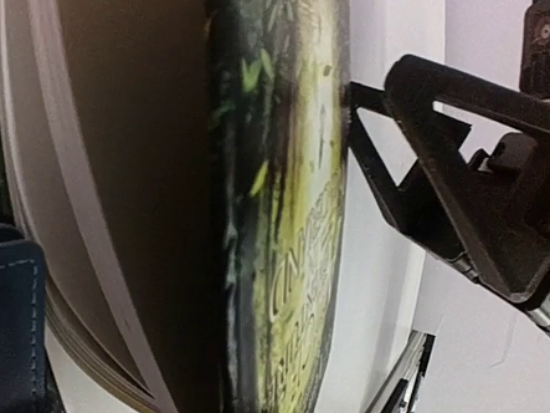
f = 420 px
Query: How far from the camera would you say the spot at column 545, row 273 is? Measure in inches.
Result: 4.6
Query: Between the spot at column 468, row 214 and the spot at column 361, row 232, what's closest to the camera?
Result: spot at column 468, row 214
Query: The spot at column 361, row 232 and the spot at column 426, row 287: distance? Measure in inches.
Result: 12.9
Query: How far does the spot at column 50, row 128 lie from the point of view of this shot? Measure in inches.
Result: 3.1
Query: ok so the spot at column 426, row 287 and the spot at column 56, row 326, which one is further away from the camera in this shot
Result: spot at column 426, row 287
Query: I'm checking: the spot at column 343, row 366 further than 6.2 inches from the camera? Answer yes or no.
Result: Yes
